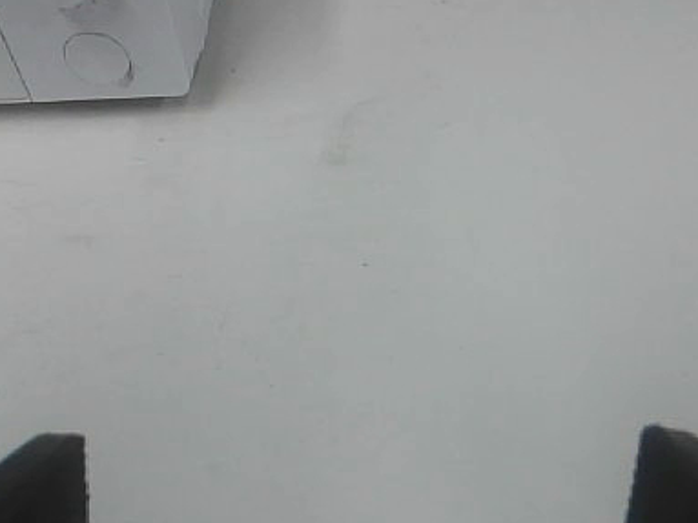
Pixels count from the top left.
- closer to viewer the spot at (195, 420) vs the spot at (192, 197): The spot at (195, 420).
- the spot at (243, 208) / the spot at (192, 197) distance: 3.1 centimeters.
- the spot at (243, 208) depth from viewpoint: 48.5 centimeters.
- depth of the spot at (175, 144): 52.2 centimeters.
